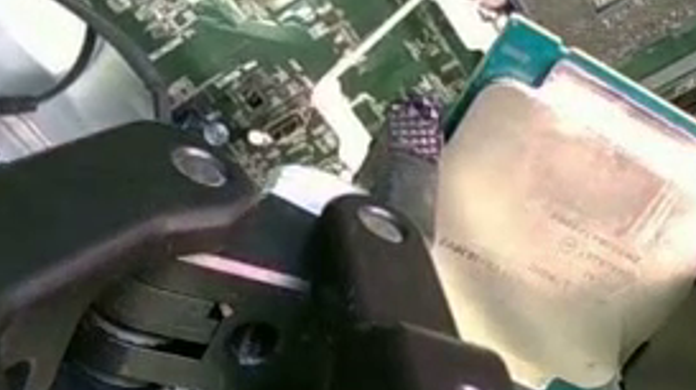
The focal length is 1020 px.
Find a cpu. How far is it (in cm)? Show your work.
Location: (592, 205)
Endpoints: (443, 152), (681, 295)
Apparent span = sqrt((681 - 443)^2 + (295 - 152)^2) = 278 px
True span: about 4.1 cm
Distance from the camera = focal length * true span / apparent span = 1020 * 4.1 / 278 = 15.0 cm
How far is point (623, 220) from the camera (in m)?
0.14
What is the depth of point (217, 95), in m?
0.32
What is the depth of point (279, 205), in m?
0.12
